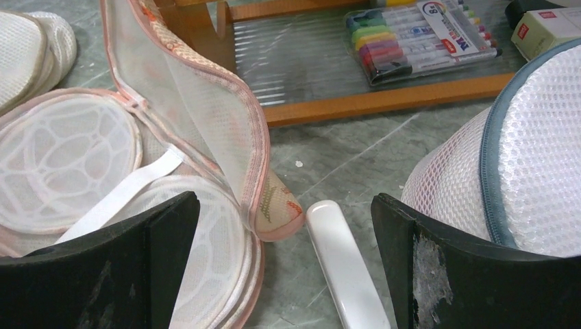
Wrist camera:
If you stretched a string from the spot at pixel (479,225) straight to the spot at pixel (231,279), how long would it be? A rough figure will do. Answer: ~17 centimetres
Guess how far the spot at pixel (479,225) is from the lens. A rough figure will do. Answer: ~14 centimetres
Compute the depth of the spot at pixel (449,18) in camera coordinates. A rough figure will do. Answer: ~33 centimetres
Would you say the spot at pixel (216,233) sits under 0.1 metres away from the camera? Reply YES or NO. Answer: NO
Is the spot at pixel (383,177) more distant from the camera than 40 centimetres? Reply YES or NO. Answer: NO
